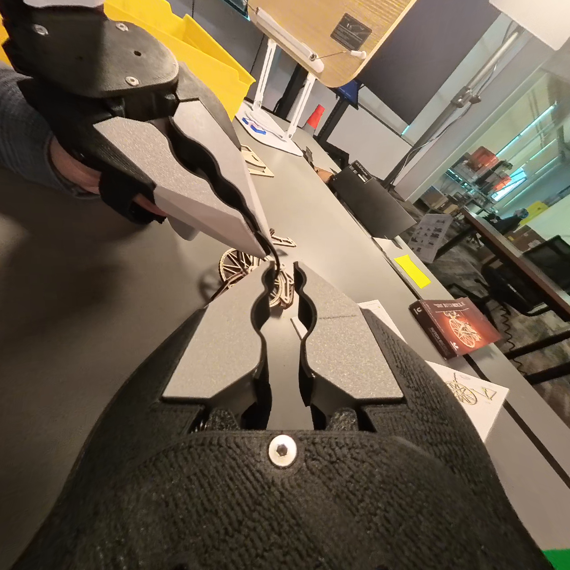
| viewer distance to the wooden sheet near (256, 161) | 429 mm |
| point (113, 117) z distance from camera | 121 mm |
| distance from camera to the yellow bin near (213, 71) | 317 mm |
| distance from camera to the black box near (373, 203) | 606 mm |
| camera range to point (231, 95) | 357 mm |
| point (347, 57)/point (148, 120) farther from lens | point (347, 57) |
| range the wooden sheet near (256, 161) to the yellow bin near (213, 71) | 136 mm |
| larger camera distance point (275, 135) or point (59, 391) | point (275, 135) |
